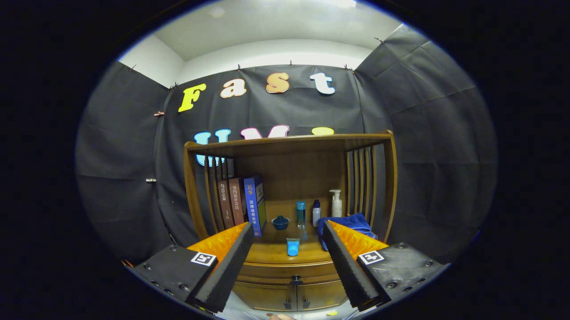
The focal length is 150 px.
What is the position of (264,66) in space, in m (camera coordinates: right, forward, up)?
(-0.223, 1.029, 1.056)

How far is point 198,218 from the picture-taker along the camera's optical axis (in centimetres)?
32.6

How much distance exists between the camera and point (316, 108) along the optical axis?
3.314 ft

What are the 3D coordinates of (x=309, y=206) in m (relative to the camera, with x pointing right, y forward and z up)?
(0.102, 0.669, -0.226)

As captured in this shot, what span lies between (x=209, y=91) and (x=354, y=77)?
4.461ft

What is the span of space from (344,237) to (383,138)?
0.334 m

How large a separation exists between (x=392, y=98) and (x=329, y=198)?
101.3cm

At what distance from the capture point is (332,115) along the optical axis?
101.1 centimetres

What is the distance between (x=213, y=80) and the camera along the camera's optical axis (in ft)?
3.244

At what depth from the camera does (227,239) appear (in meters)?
0.098

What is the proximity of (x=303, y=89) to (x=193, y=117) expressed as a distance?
3.065ft

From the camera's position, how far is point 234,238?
103 mm

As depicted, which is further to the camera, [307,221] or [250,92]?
[250,92]

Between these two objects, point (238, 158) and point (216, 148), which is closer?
point (216, 148)

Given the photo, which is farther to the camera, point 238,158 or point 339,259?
point 238,158

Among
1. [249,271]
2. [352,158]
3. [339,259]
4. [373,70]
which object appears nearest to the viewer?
[339,259]

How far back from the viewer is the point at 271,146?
41.2 centimetres

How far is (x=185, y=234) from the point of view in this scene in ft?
2.942

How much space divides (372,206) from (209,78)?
1.624 m

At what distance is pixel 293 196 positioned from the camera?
2.211 ft

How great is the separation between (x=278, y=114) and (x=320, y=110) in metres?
0.323

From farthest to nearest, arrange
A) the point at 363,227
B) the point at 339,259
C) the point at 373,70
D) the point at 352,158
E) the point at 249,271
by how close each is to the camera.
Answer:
1. the point at 373,70
2. the point at 352,158
3. the point at 363,227
4. the point at 249,271
5. the point at 339,259

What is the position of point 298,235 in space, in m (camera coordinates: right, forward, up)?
(0.038, 0.509, -0.311)
